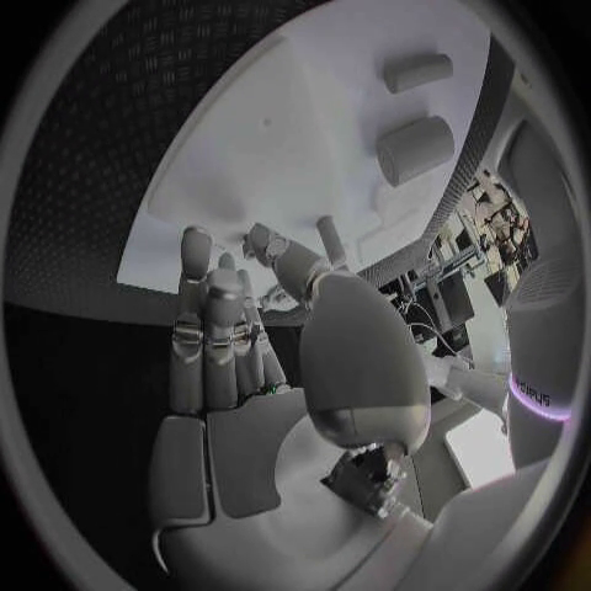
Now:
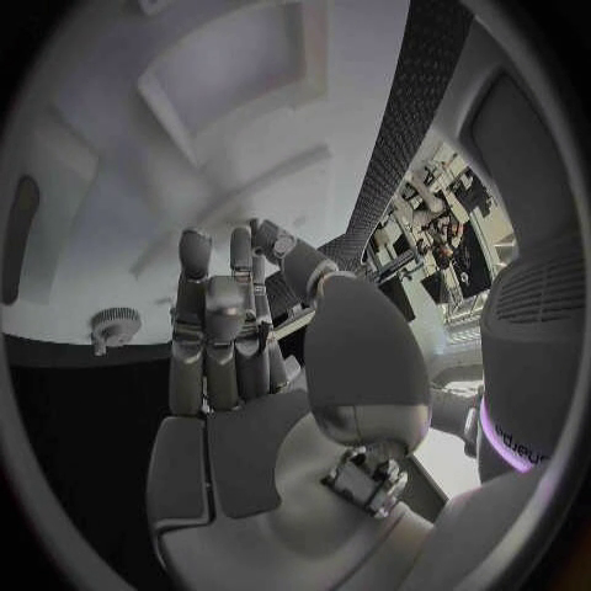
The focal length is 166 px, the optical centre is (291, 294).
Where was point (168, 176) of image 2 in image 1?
[359, 196]
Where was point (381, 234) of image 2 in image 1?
[444, 228]
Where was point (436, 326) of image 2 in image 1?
[497, 330]
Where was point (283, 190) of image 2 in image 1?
[401, 206]
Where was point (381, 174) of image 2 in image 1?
[451, 190]
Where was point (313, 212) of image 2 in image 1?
[410, 218]
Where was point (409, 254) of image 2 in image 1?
[471, 249]
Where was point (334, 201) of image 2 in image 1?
[422, 210]
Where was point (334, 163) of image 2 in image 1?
[427, 190]
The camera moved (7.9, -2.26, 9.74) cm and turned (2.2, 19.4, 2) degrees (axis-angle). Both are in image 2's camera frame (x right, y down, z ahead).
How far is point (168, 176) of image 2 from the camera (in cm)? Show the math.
In image 1: (359, 196)
Lens distortion: too large to triangulate
Estimated depth ~ 6.6 cm
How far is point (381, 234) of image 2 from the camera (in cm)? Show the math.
In image 1: (444, 228)
Lens distortion: too large to triangulate
Estimated depth ~ 126.2 cm
